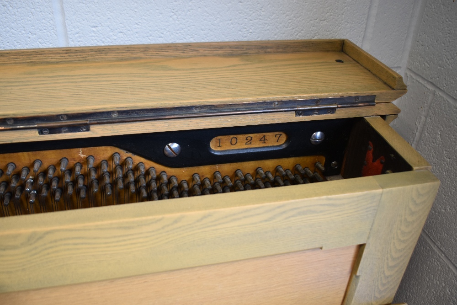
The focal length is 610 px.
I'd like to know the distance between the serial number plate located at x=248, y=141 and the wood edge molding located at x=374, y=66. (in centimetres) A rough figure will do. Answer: about 22 cm
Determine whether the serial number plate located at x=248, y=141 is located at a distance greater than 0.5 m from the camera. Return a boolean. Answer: true
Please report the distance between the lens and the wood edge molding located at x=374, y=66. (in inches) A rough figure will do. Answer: about 35 in
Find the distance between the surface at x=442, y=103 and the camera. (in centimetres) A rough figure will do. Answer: about 95 cm
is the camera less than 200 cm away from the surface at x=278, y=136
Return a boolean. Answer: true
